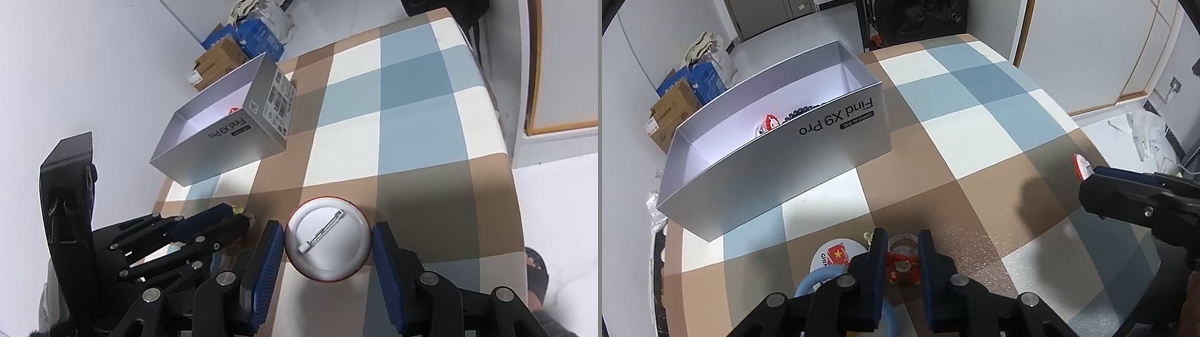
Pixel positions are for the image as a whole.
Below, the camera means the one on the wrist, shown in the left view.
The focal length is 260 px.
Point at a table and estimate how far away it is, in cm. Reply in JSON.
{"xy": [406, 130], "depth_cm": 18.6}
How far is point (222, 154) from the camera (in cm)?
25.6
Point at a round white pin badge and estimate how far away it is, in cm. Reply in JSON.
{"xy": [328, 239], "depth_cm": 11.7}
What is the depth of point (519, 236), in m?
0.106
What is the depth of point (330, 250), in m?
0.115
